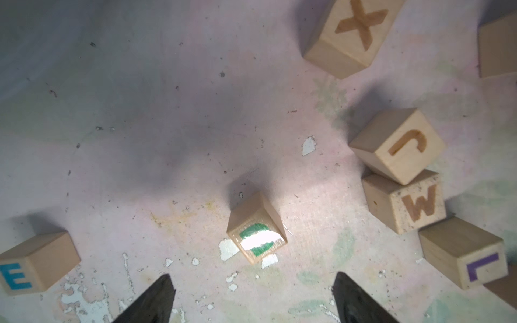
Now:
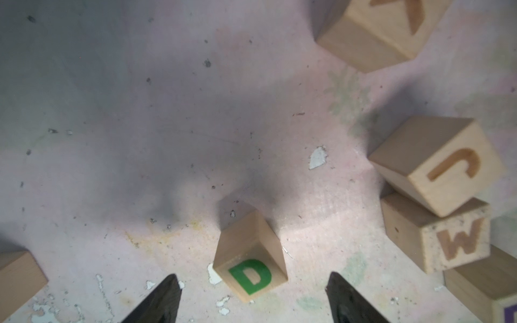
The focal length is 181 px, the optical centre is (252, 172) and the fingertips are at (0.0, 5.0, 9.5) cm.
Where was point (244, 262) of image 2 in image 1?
[252, 225]
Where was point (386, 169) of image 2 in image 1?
[361, 151]
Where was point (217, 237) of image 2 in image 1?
[228, 216]
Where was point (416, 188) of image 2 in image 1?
[381, 161]
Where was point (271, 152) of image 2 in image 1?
[271, 142]
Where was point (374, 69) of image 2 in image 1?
[346, 75]
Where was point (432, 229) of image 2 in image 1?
[397, 195]
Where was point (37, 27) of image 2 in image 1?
[96, 50]
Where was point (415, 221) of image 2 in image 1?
[385, 190]
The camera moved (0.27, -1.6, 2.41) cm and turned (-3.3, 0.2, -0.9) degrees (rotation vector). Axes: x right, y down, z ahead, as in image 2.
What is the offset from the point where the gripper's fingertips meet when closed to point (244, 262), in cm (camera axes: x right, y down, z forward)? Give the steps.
Match in image 1: (252, 225)
Lens distortion: small
With the camera's turn undone = (252, 225) rotated by (3.3, -0.2, 0.9) degrees = (251, 214)
Shift in y = 214 − 262 = -48 px
Pixels from centre = 214 − 172 = 42 px
Depth = (focal length × move down − pixels from centre × move ahead) ÷ shift = (181 × (-1.6) − 42 × 2.41) ÷ (-48) = (-289.6 − 101.22) ÷ (-48) = -390.82 ÷ (-48) = 8.1 cm
Right of the camera ≈ -0.4 cm
Down from the camera ≈ 3.7 cm
From the fingertips = (right, down, depth) − fingertips = (-0.4, 3.7, 8.1) − (0.0, 5.0, 9.5) = (-0.4, -1.3, -1.4) cm
Would closing now pinch that exact spot? maybe
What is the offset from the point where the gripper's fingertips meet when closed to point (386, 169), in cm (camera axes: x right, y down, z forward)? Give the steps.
Match in image 1: (361, 151)
Lens distortion: small
With the camera's turn undone = (361, 151) rotated by (3.3, -0.2, 0.9) degrees = (361, 142)
Shift in y = 142 − 169 = -27 px
Pixels from centre = 142 − 172 = -30 px
Depth = (focal length × move down − pixels from centre × move ahead) ÷ shift = (181 × (-1.6) − (-30) × 2.41) ÷ (-27) = (-289.6 − (-72.3)) ÷ (-27) = -217.3 ÷ (-27) = 8.0 cm
Right of the camera = (x − centre x) × depth ÷ focal length = (386 − 252) × 8.0 ÷ 181 = 5.9 cm
Down from the camera = (y − centre y) × depth ÷ focal length = (169 − 172) × 8.0 ÷ 181 = -0.1 cm
From the fingertips = (right, down, depth) − fingertips = (5.9, -0.1, 8.0) − (0.0, 5.0, 9.5) = (5.9, -5.1, -1.5) cm
Would closing now pinch that exact spot? no
